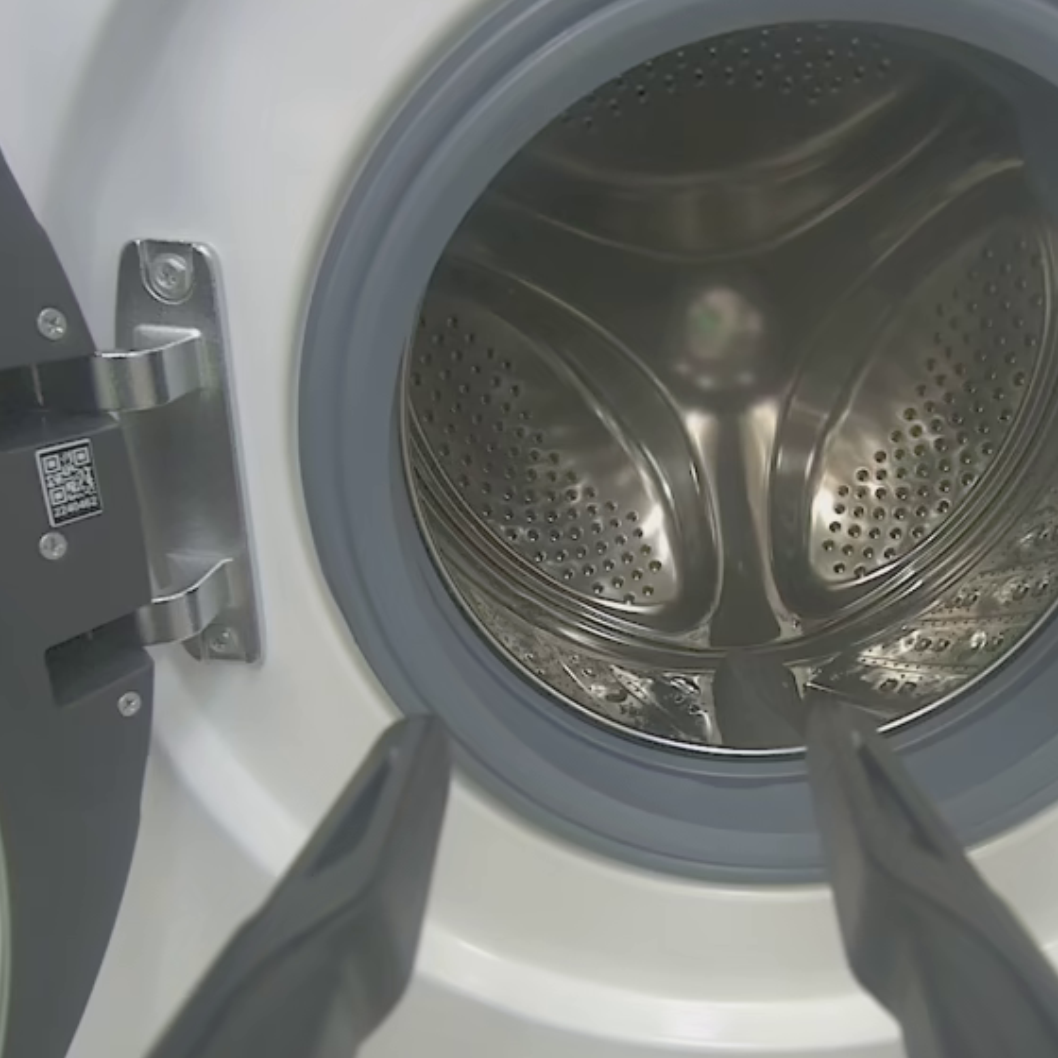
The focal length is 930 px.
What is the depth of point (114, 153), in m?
0.253
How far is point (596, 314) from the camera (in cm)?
61.7
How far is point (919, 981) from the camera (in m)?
0.074
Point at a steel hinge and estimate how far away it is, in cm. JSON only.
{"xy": [153, 378], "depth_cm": 26.2}
